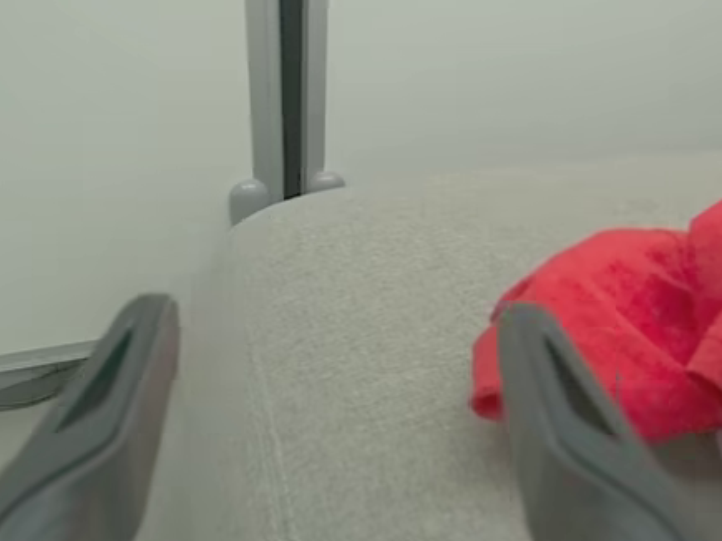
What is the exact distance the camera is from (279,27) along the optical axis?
29.34 inches

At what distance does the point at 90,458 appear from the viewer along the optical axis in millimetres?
79

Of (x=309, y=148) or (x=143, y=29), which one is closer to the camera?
(x=143, y=29)

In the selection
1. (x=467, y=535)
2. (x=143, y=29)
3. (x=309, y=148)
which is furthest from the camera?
(x=309, y=148)

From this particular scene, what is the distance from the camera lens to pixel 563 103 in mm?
873

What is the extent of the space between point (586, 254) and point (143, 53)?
0.526 m

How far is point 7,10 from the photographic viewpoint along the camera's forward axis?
2.171 ft

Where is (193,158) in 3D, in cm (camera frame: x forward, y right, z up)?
(77.9, -16.3, 10.8)

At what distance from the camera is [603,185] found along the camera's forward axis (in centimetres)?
52.2

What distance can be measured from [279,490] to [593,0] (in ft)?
2.182

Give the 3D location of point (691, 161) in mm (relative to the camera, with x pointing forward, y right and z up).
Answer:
(576, 232, 77)

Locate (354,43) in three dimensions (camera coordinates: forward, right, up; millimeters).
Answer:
(772, -8, 215)

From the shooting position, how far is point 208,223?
81.8 cm

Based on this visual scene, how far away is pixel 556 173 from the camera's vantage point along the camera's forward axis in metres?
0.547

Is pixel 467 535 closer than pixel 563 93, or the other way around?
pixel 467 535

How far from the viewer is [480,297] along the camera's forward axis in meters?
0.399

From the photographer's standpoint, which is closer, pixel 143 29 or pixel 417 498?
pixel 417 498

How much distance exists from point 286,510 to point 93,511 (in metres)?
0.248

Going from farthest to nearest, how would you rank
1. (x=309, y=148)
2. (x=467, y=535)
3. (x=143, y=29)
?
(x=309, y=148)
(x=143, y=29)
(x=467, y=535)

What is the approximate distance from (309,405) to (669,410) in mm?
154

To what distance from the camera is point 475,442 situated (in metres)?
0.316

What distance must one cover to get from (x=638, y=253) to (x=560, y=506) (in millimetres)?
247

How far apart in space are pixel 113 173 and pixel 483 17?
0.387 metres
